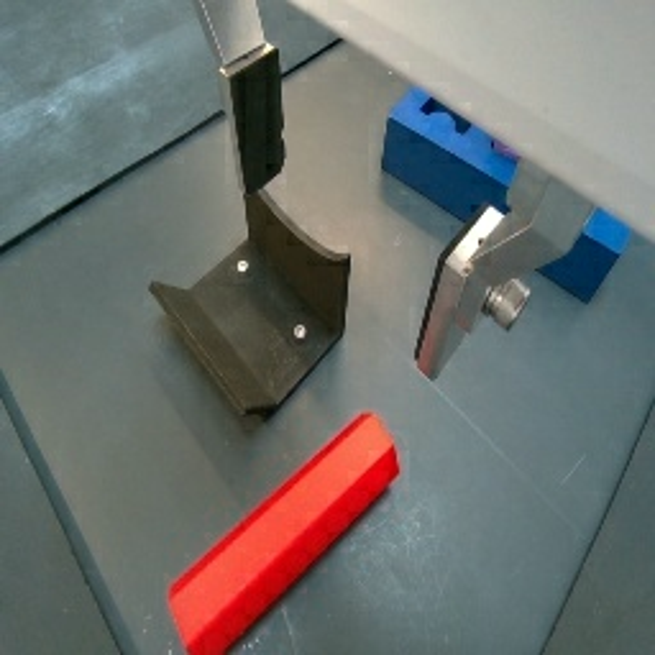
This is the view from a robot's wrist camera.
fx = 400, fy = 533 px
- est. distance the blue board @ (487,185) to the fixture @ (257,321): 0.23 m
- est. distance the surface at (472,257) to the surface at (310,469): 0.17 m
- est. distance the surface at (638,333) to the surface at (318,484): 0.31 m
- est. distance the surface at (34,67) to the surface at (454,559): 0.49 m
- depth to the blue board @ (487,185): 0.37 m
- closer to camera (the surface at (638,333) vs the surface at (310,469)): the surface at (310,469)
- estimated depth of the fixture @ (257,321): 0.34 m
